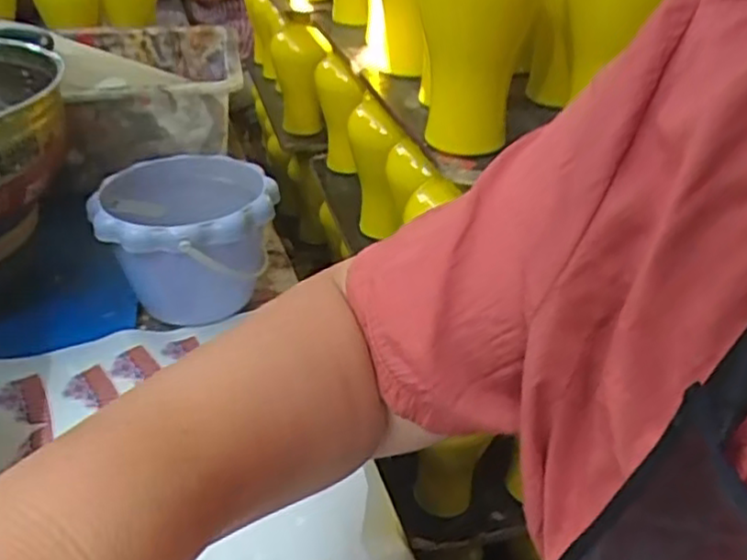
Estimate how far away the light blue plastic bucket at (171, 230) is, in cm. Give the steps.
Edge pixels: (86, 202), (279, 202)
Physical span: about 18.2 cm
Span in pixels = 279 - 86 = 193 px
Focal length: about 710 px
Distance = focal length * physical span / span in pixels = 710 * 18.2 / 193 = 67.0 cm
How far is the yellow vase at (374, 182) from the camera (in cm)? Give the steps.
Edge pixels: (368, 95), (386, 237)
Physical span: about 18.9 cm
Span in pixels = sqrt((386 - 368)^2 + (237 - 95)^2) = 143 px
Distance = focal length * physical span / span in pixels = 710 * 18.9 / 143 = 93.8 cm
